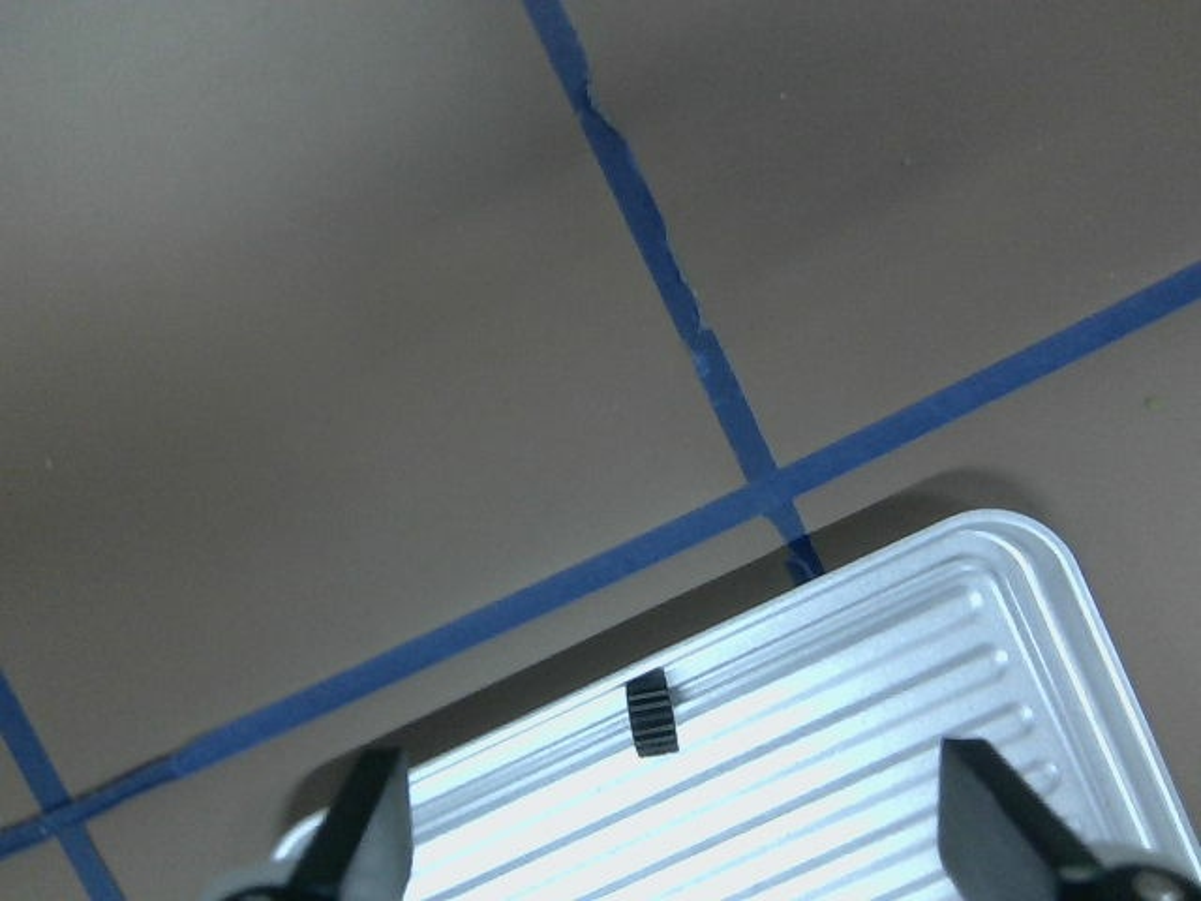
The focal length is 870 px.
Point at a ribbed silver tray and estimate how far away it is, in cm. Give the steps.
Pixel: (901, 714)
Edges: (457, 749), (1134, 691)
Apparent size = sqrt((1134 - 457)**2 + (749 - 691)**2) = 679 px
True size ~ 19.8 cm
Depth = focal length * true size / apparent size = 870 * 19.8 / 679 = 25.4 cm
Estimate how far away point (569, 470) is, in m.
0.261
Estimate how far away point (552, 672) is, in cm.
26.6
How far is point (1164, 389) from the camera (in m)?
0.257
